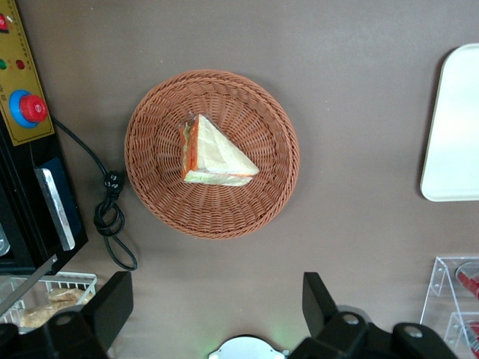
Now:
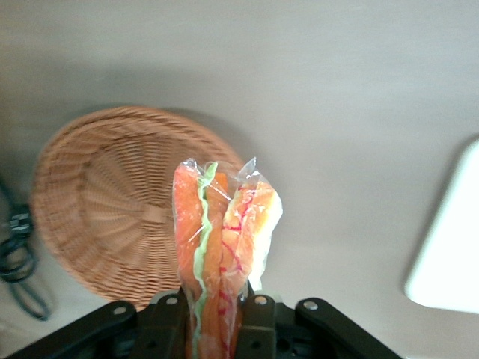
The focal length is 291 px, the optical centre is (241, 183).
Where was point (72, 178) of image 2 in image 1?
[149, 139]
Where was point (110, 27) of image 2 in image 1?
[166, 21]
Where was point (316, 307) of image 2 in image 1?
on the gripper
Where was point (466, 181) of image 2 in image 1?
[449, 90]
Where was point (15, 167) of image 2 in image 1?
[104, 142]
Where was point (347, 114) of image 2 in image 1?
[347, 54]
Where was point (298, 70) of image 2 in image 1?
[305, 28]
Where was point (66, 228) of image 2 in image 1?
[148, 180]
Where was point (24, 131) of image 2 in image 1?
[110, 111]
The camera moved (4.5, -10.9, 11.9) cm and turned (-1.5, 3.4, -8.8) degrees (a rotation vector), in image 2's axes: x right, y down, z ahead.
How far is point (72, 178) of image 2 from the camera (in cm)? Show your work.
In image 1: (149, 139)
Lens distortion: small
With the camera's turn undone = (149, 139) rotated by (1.5, -3.4, 8.8) degrees = (138, 115)
Disparity in x = 138 − 72 = 66 px
Pixels from centre = 138 − 241 = -103 px
Depth = (focal length × move right − pixels from centre × move ahead) ÷ disparity = (291 × 4.5 − (-103) × 11.9) ÷ 66 = (1309.5 − (-1225.7)) ÷ 66 = 2535.2 ÷ 66 = 38.4 cm
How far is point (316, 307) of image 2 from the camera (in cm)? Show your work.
In image 1: it moves with the camera, so can't triangulate
Estimated depth ≈ 11.0 cm
